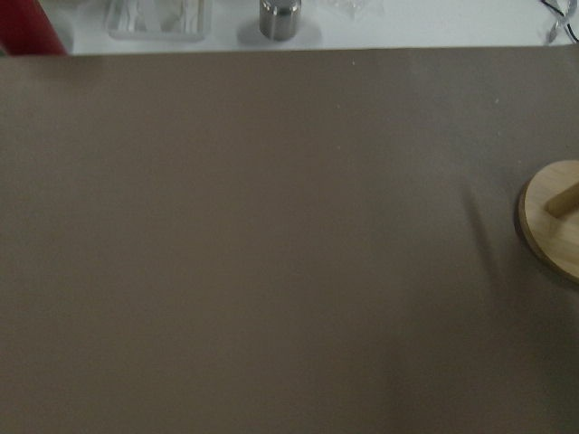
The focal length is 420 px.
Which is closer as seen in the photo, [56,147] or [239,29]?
[56,147]

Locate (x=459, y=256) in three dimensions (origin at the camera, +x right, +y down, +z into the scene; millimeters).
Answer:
(161, 35, 400)

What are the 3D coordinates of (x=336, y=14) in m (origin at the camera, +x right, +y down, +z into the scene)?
(0.078, -0.339, 0.696)

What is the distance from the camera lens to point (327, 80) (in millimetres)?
494

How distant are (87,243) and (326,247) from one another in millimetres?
227

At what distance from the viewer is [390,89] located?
0.489 meters

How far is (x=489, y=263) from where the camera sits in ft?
1.303

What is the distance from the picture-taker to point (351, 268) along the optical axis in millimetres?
393

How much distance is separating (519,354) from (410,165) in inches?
8.09

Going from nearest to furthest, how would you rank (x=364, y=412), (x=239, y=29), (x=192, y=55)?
(x=364, y=412) < (x=192, y=55) < (x=239, y=29)

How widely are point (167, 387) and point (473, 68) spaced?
0.482m

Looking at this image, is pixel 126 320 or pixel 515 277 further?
pixel 515 277

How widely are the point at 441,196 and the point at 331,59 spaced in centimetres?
21.5

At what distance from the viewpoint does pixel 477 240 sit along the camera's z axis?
407mm

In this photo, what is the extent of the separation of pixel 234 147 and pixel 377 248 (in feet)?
0.602

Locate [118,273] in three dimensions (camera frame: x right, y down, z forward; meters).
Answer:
(-0.157, 0.050, 0.386)

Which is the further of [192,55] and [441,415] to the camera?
[192,55]

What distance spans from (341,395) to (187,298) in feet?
0.511

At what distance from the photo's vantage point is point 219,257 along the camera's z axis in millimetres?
395

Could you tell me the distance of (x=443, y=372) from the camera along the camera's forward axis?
35.4 centimetres

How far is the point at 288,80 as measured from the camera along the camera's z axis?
1.617ft

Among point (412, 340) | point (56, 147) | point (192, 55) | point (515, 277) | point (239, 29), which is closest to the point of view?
point (412, 340)

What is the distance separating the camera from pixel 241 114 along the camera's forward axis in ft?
1.544
